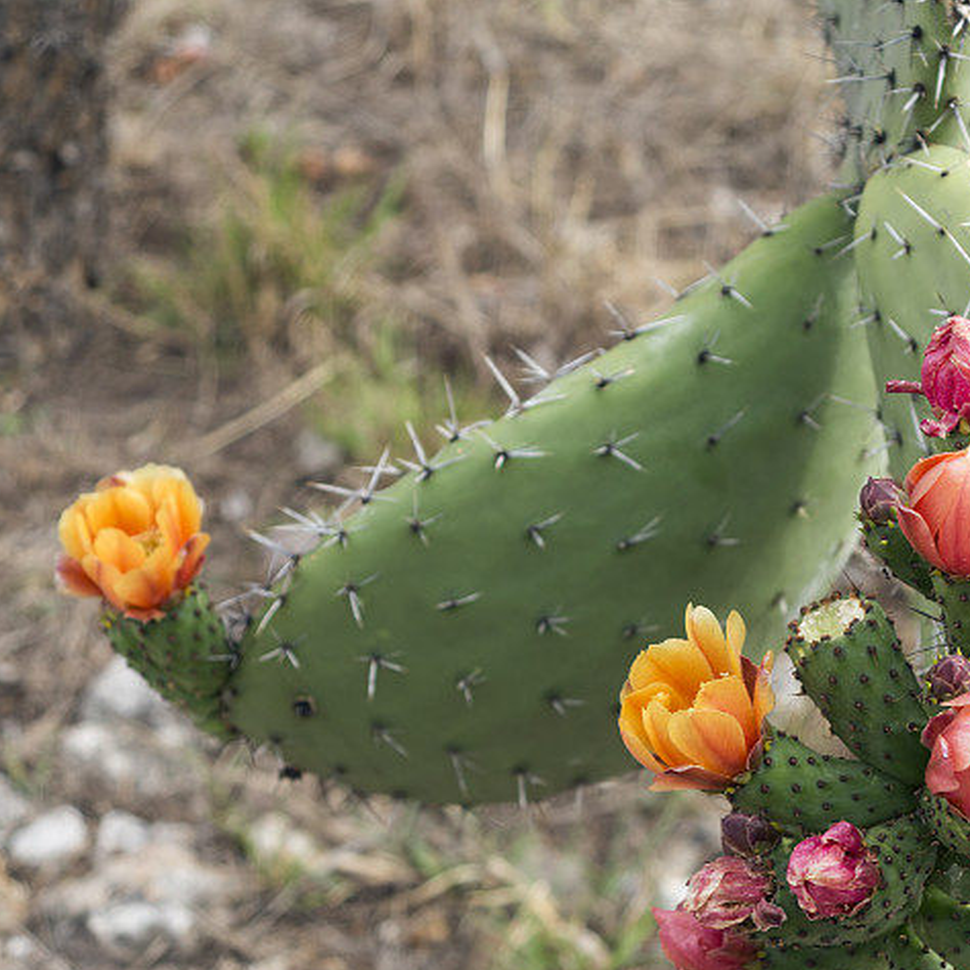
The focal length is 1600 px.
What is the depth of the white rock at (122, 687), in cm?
274.2
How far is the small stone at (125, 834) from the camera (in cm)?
255.5
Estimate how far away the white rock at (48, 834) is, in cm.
251.8
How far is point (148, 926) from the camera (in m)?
2.406
